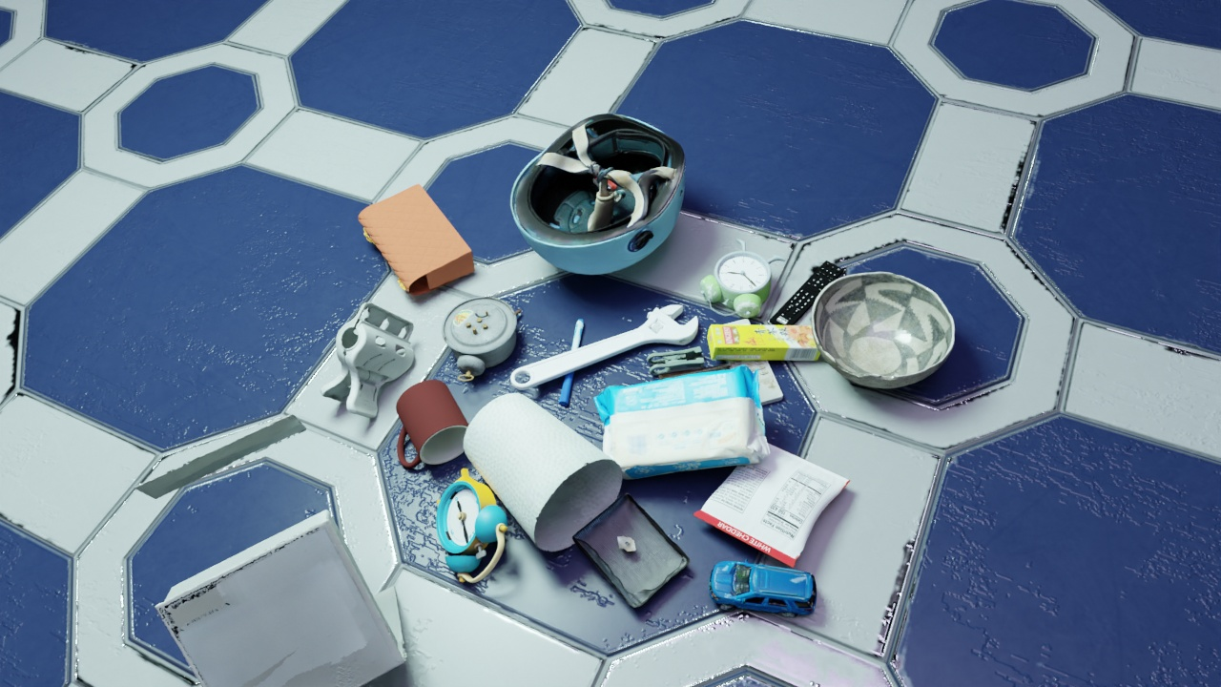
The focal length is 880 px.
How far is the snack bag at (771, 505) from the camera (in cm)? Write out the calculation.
Edge pixels: (712, 493), (806, 543)
Physical size ≈ 12.6 cm
Size in pixels = √((806 - 712)² + (543 - 493)²) = 106 px
Distance = focal length · physical size / size in pixels = 880 · 12.6 / 106 = 104.6 cm
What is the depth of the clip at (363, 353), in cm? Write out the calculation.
Edge pixels: (395, 315), (347, 411)
Physical size ≈ 14.3 cm
Size in pixels = √((395 - 347)² + (411 - 315)²) = 107 px
Distance = focal length · physical size / size in pixels = 880 · 14.3 / 107 = 117.6 cm
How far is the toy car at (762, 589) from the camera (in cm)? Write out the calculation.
Edge pixels: (709, 582), (816, 595)
Physical size ≈ 12.0 cm
Size in pixels = √((816 - 709)² + (595 - 582)²) = 108 px
Distance = focal length · physical size / size in pixels = 880 · 12.0 / 108 = 97.8 cm
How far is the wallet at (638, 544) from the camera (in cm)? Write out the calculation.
Edge pixels: (600, 514), (662, 587)
Physical size ≈ 11.2 cm
Size in pixels = √((662 - 600)² + (587 - 514)²) = 96 px
Distance = focal length · physical size / size in pixels = 880 · 11.2 / 96 = 102.7 cm
